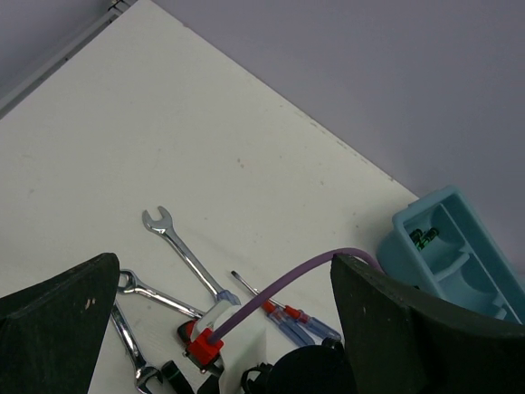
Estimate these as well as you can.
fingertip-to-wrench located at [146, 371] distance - 11 inches
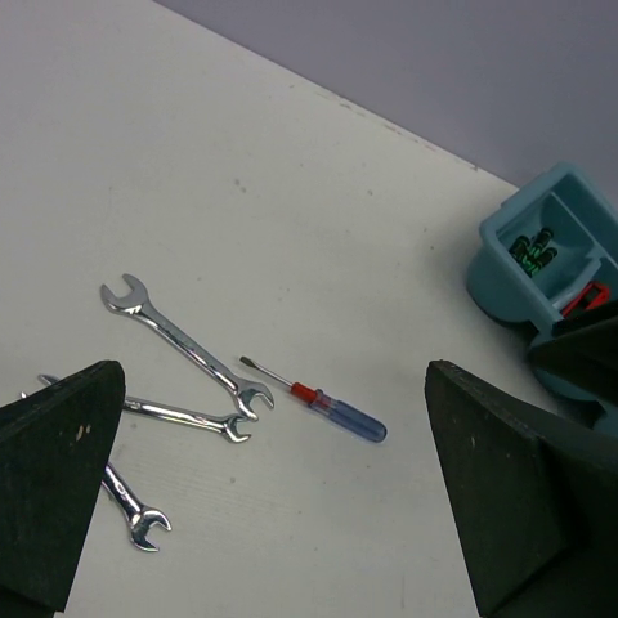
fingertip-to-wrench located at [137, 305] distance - 13 inches
